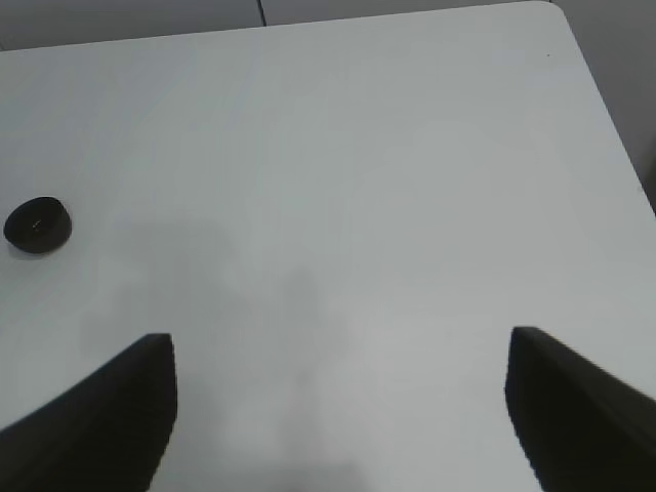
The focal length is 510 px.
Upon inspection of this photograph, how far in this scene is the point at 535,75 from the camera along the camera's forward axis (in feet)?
1.68

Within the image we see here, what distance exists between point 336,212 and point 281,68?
0.653 feet

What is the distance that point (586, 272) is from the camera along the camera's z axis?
0.39 metres

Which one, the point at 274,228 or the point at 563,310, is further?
the point at 274,228

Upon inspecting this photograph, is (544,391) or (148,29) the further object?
(148,29)

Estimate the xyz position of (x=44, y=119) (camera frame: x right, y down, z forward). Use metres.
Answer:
(-0.285, -0.109, 0.520)

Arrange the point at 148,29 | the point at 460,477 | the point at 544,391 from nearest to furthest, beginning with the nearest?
the point at 544,391 → the point at 460,477 → the point at 148,29

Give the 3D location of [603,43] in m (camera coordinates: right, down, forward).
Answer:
(0.362, -0.243, 0.682)

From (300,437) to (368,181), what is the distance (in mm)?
217

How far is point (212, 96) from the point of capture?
524 mm

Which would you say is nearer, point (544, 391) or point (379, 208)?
point (544, 391)

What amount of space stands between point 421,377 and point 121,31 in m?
0.57

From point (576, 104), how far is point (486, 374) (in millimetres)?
286

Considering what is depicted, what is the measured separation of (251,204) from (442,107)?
207 mm

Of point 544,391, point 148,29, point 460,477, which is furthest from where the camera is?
point 148,29

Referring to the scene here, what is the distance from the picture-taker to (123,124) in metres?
0.51

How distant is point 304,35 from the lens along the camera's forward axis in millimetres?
572

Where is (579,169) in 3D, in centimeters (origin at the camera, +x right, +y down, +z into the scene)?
(21.5, -5.0, 44.3)

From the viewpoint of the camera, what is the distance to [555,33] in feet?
1.79

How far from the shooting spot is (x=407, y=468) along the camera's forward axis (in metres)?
0.32

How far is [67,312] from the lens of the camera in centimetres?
39.5

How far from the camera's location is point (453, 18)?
1.875ft

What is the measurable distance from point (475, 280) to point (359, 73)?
25.7 cm
